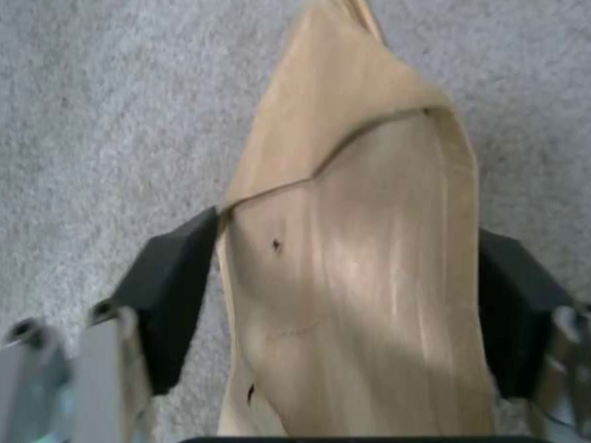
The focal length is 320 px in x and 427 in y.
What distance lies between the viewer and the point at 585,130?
132mm

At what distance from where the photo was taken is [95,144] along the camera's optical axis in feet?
0.585

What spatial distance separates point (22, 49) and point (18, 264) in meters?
0.094

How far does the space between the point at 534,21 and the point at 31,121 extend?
26.1 cm

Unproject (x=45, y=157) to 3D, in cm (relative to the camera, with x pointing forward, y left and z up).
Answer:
(18.5, 14.3, 2.7)

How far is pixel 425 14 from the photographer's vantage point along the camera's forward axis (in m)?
0.145

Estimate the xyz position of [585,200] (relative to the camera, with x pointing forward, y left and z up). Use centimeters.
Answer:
(13.2, -12.0, 0.6)

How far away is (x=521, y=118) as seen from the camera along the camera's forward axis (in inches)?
5.38

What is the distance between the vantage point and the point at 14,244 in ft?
0.618

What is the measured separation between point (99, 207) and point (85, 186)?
1.3 cm

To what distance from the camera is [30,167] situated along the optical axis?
18.7 centimetres

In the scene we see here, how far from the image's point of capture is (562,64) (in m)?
0.134

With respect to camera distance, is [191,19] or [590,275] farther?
[191,19]

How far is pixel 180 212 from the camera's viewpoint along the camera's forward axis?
16.7 centimetres

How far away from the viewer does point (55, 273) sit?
182 millimetres

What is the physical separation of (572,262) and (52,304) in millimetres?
260

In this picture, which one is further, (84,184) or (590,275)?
(84,184)

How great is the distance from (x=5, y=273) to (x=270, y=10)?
7.49 inches

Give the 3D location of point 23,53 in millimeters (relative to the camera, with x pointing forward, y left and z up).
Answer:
(188, 159, 74)

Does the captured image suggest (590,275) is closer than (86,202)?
Yes
